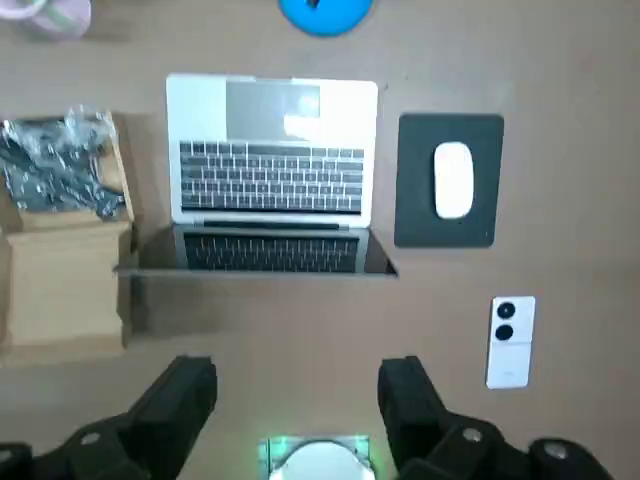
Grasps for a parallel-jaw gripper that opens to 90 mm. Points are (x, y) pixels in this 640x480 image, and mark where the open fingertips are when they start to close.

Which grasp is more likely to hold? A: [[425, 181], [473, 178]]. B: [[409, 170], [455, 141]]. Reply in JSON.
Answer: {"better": "A", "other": "slips"}

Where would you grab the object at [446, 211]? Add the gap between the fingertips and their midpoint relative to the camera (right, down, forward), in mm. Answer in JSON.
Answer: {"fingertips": [[424, 190], [475, 181]], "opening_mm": 82, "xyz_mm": [197, -90, 599]}

